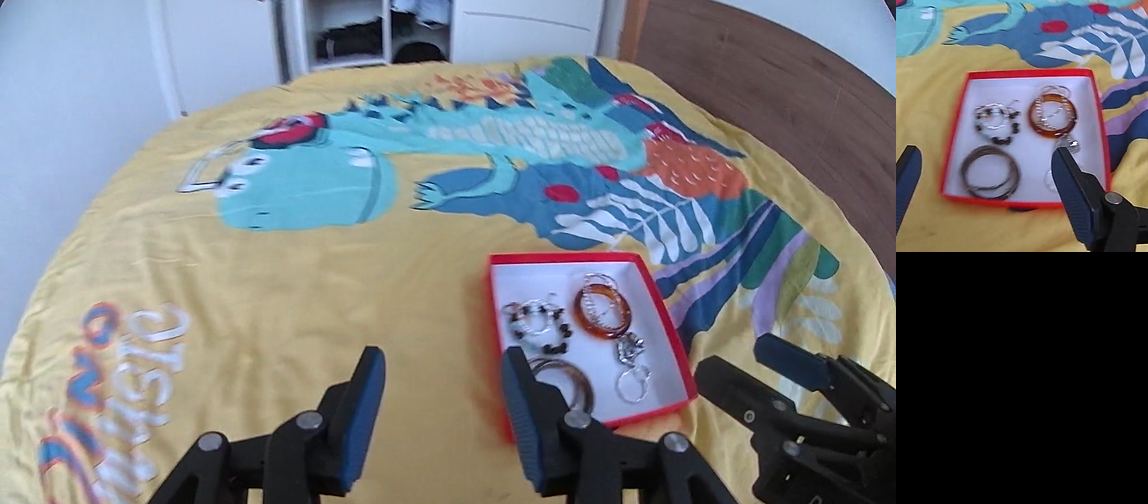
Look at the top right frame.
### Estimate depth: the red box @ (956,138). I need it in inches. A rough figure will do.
Approximately 13 in.

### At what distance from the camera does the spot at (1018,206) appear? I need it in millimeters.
Approximately 270 mm.

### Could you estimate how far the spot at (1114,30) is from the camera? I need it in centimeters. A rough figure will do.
Approximately 46 cm.

